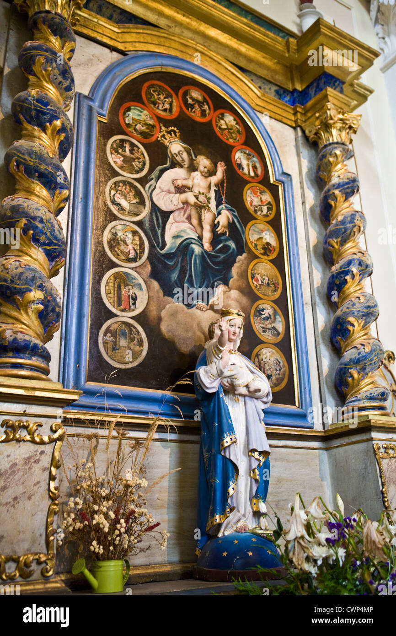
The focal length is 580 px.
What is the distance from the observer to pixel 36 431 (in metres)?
3.22

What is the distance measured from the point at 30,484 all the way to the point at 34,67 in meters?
3.07

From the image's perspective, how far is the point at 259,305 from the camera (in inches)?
213

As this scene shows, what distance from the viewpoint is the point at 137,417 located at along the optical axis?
4184mm

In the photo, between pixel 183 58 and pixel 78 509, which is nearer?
pixel 78 509

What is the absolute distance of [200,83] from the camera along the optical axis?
19.5 feet

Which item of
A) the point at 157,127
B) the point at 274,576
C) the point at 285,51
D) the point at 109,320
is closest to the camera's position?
the point at 274,576

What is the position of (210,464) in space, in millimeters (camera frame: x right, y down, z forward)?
(83, 995, 3918)

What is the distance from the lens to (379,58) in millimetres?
8195

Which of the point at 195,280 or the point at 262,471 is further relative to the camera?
the point at 195,280

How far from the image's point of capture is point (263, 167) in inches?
241

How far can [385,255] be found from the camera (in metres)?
6.73

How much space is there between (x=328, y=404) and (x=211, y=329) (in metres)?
1.78

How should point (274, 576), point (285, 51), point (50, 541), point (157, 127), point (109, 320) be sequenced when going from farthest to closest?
point (285, 51), point (157, 127), point (109, 320), point (274, 576), point (50, 541)

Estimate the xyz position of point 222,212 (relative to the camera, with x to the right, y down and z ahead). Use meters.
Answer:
(0.24, -1.02, 5.53)

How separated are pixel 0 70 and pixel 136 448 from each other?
3.15 m

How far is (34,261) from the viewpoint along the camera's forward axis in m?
3.78

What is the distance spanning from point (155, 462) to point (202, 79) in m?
3.95

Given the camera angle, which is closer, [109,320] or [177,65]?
[109,320]

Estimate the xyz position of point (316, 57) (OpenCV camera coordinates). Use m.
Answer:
(1.35, -2.95, 6.54)

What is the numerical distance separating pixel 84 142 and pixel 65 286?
52.7 inches

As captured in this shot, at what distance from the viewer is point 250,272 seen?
5484mm

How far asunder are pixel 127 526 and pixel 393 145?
6311mm
